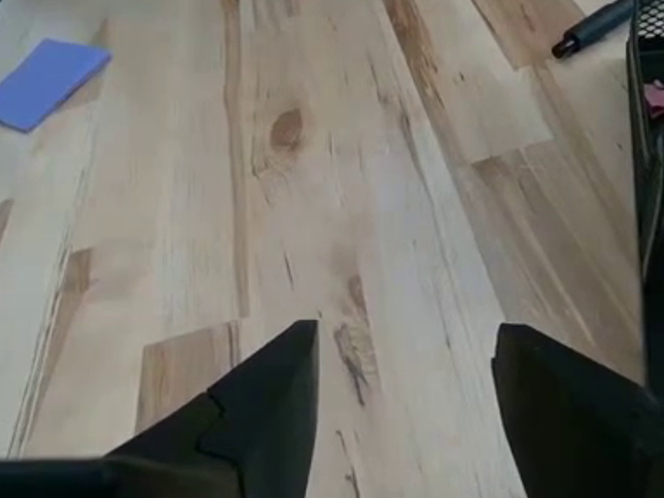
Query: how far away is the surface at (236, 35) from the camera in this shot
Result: around 35.0cm
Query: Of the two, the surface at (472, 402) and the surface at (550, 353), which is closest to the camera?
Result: the surface at (550, 353)
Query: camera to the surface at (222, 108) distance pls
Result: around 30.5cm
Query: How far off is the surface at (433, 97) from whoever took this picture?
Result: around 26.0cm
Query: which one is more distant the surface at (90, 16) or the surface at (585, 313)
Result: the surface at (90, 16)
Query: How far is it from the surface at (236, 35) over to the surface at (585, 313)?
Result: around 27.0cm
